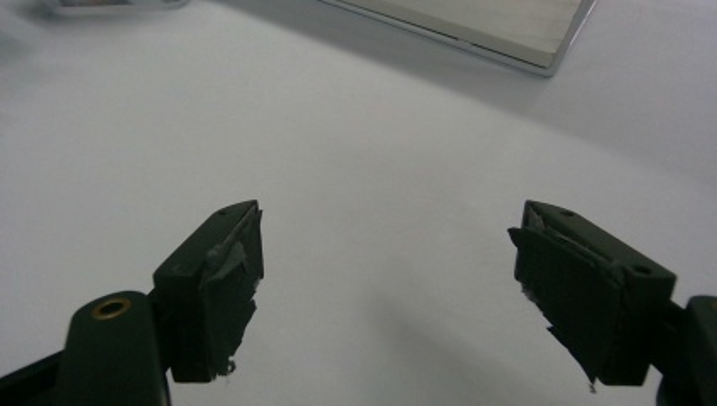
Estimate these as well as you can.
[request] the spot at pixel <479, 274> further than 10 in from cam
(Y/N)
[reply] N
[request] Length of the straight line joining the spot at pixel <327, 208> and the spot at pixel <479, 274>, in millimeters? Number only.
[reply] 75
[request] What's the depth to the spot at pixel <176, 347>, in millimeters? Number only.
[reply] 67
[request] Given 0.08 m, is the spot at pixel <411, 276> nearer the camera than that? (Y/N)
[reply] N
